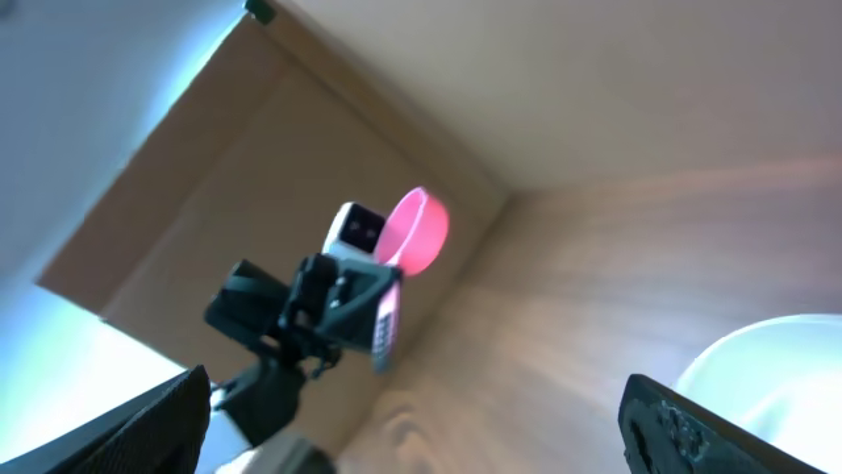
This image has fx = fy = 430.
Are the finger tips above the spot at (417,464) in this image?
Yes
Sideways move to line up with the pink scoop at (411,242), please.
Left: 0.5 cm
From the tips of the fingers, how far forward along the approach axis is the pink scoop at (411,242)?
~21.4 cm
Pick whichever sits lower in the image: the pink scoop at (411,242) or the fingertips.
The fingertips
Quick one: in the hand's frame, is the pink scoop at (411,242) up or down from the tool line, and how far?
Down: 6.4 cm
